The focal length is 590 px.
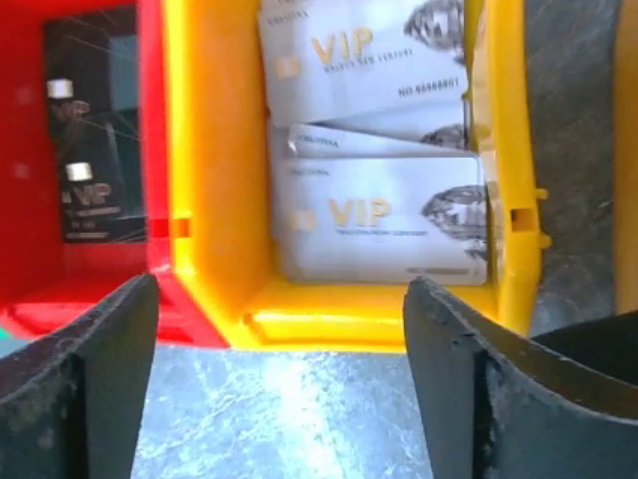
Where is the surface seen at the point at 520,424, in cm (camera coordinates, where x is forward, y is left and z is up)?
(8.2, -2.7, -2.5)

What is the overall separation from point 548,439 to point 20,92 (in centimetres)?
28.9

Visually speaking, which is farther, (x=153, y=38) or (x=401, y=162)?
(x=401, y=162)

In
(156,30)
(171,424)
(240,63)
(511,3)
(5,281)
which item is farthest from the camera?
(171,424)

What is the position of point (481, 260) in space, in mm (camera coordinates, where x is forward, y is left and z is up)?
(250, -68, -9)

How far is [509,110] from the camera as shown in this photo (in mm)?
179

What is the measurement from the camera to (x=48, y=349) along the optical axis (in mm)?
96

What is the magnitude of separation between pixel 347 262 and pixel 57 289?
0.148m

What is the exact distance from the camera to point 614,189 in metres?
0.237

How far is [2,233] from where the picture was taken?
27.0cm

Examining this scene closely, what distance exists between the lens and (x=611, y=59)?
0.239 meters

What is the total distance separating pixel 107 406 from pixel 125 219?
0.656 feet

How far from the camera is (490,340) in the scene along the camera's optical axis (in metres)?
0.102

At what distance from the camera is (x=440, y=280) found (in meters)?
0.256

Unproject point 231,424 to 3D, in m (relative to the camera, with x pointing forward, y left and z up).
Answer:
(0.297, 0.044, -0.093)

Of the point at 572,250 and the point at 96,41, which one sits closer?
the point at 572,250

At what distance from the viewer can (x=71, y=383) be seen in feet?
0.297

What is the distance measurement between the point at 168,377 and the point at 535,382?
0.252 meters

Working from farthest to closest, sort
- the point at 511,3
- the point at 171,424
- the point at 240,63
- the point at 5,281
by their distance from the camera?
1. the point at 171,424
2. the point at 5,281
3. the point at 240,63
4. the point at 511,3

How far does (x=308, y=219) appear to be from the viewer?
267 mm

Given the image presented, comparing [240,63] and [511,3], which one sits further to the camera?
[240,63]

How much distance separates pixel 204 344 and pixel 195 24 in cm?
13.3
